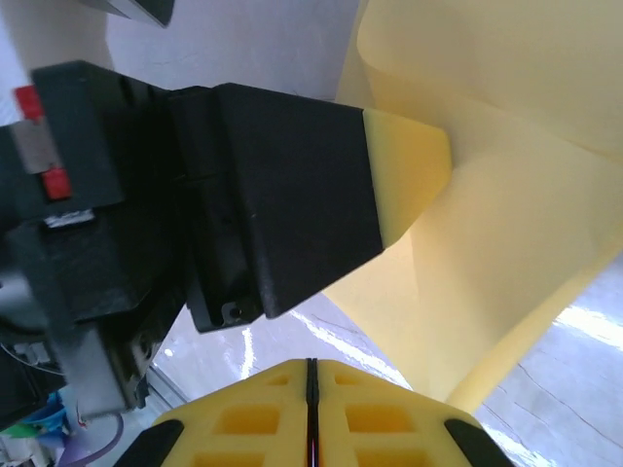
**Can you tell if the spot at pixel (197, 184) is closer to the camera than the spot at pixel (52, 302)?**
No.

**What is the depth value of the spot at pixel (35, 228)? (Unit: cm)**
6.7

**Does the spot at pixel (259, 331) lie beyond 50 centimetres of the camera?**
No.

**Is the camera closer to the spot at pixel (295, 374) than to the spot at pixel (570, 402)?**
Yes.

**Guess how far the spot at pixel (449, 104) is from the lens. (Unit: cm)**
11.6

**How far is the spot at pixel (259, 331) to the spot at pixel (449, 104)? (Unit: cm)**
16.0

